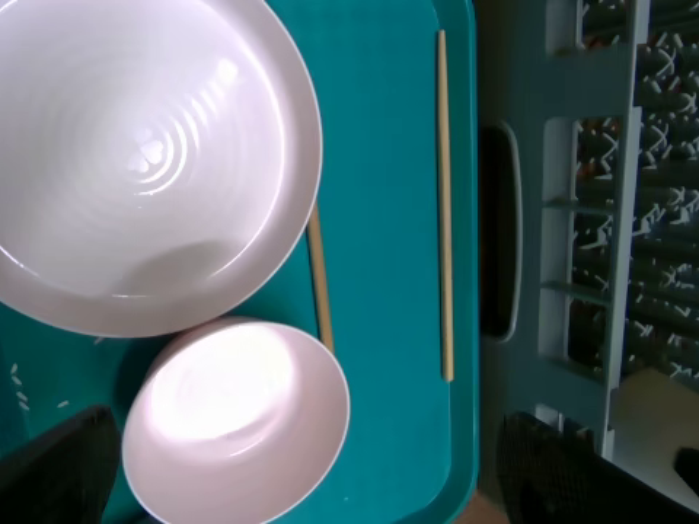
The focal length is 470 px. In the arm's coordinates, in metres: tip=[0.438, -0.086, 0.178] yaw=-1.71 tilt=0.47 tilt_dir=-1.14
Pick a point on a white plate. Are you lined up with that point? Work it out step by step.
White plate: at (107, 124)
Spot straight below the gripper: (179, 262)
Gap right in the picture ≈ -0.031 m
Gap up in the picture ≈ 0.071 m
Picture right, in the arm's axes = (cos(yaw), sin(yaw)) = (cos(-1.71), sin(-1.71)) = (-0.139, -0.990)
Picture up, in the arm's axes = (-sin(yaw), cos(yaw)) = (0.990, -0.139)
Move = gap right * picture right + gap up * picture up = -0.031 * (-0.139, -0.990) + 0.071 * (0.990, -0.139) = (0.075, 0.021) m
New position = tip + move = (0.438, -0.086) + (0.075, 0.021) = (0.513, -0.065) m
Distance to move = sqrt(0.075^2 + 0.021^2) = 0.078 m
Lined up (within 0.02 m)? 0.078 >= 0.02, so no
